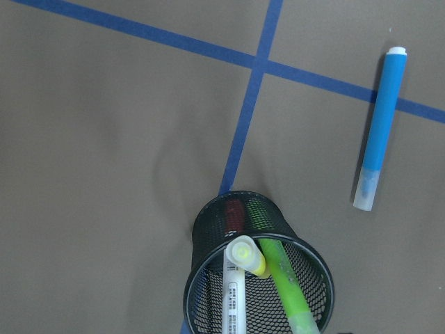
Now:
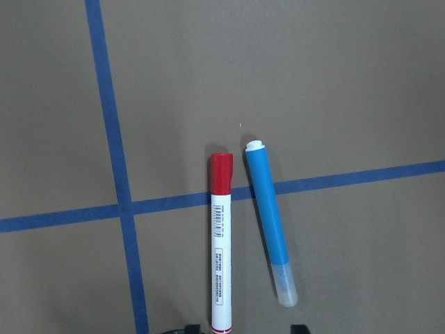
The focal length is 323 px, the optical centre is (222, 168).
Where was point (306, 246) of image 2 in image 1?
[395, 166]
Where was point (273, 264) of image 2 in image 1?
[364, 168]
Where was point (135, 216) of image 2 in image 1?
[265, 74]
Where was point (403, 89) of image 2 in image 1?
out of view
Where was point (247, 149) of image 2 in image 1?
[389, 53]
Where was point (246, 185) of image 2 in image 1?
[369, 87]
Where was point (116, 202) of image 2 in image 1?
[254, 54]
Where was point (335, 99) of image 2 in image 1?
out of view
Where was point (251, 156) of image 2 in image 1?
[391, 59]
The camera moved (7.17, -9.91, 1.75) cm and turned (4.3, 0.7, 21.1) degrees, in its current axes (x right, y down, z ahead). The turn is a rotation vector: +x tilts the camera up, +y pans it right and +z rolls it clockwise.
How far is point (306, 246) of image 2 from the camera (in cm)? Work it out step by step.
Match in image 1: (395, 166)
Lens distortion: small
With the camera's turn undone = (395, 166) rotated by (-4.3, -0.7, -21.1) degrees = (381, 129)
Disparity in y = 129 - 246 = -117 px
Pixels from centre = 129 - 168 = -39 px
Depth = (focal length × move down - pixels from centre × move ahead) / disparity = (323 × (-9.91) - (-39) × 1.75) / (-117) = (-3200.93 - (-68.25)) / (-117) = -3132.68 / (-117) = 26.8 cm
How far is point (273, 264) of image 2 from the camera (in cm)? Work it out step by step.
Match in image 1: (364, 168)
Lens distortion: small
With the camera's turn undone = (364, 168) rotated by (-4.3, -0.7, -21.1) degrees = (354, 142)
Disparity in y = 142 - 264 = -122 px
Pixels from centre = 142 - 168 = -26 px
Depth = (focal length × move down - pixels from centre × move ahead) / disparity = (323 × (-9.91) - (-26) × 1.75) / (-122) = (-3200.93 - (-45.5)) / (-122) = -3155.43 / (-122) = 25.9 cm
